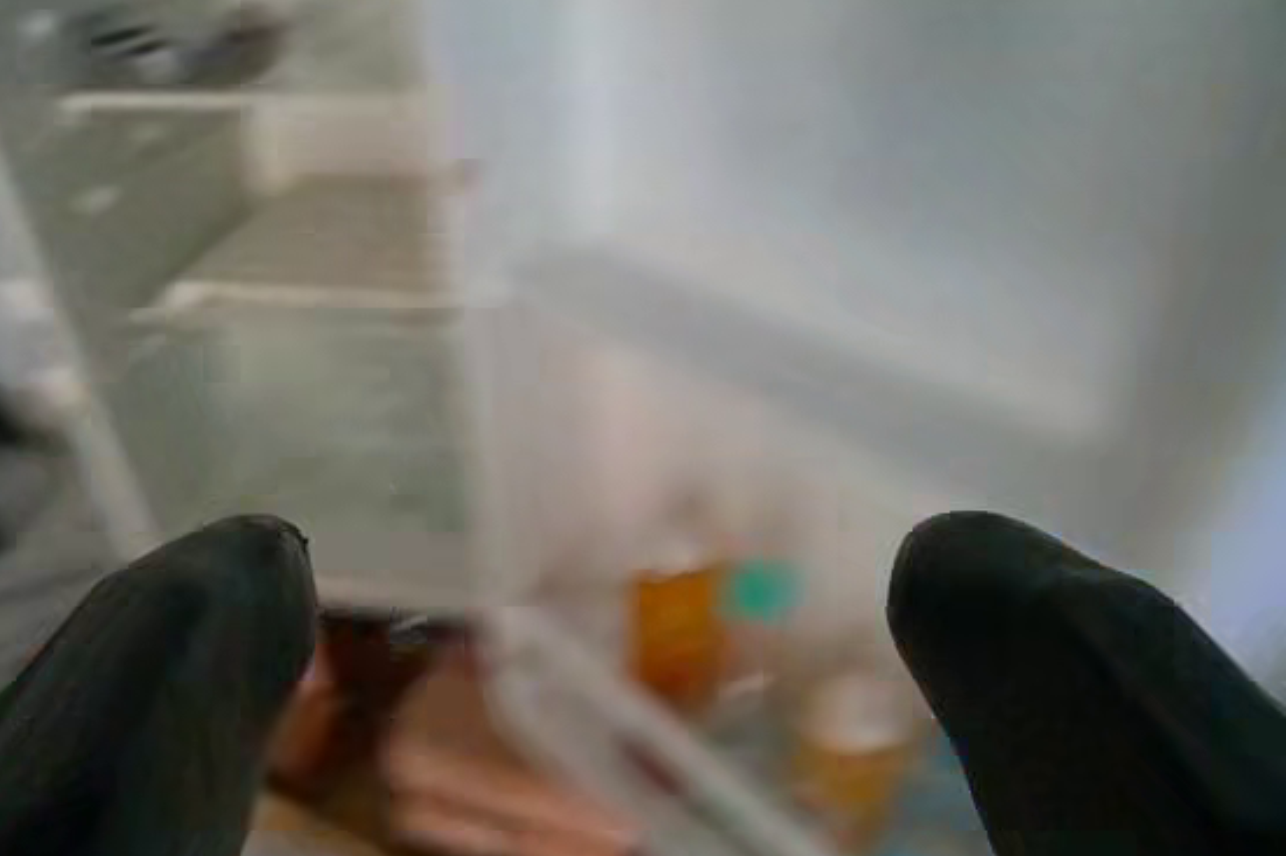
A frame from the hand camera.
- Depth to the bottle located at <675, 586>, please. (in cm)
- 50.7 cm
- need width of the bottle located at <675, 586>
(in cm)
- 4.9 cm
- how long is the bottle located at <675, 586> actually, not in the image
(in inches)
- 4.4 in
